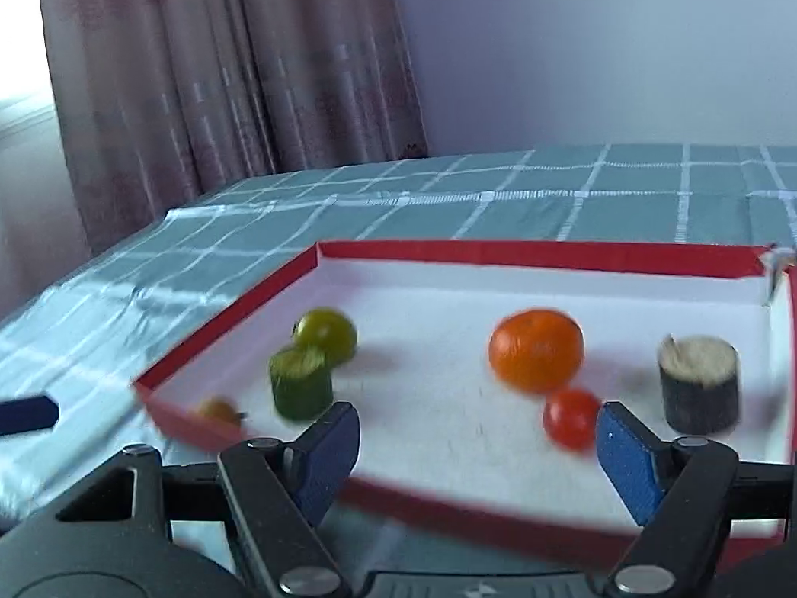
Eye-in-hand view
From the orange at [532, 345] to the green tomato at [321, 328]: what is the 3D move in camera-relative left/right, up/down and forward/back? Answer in centimetres. Answer: left 11.2, up 0.3, forward 4.6
If the fingers spread to 8 cm, is the orange at [532, 345] too wide for them? Answer: Nope
To reach the red tomato at [571, 410], does the green tomato at [321, 328] need to go left or right, judging by the image? Answer: right
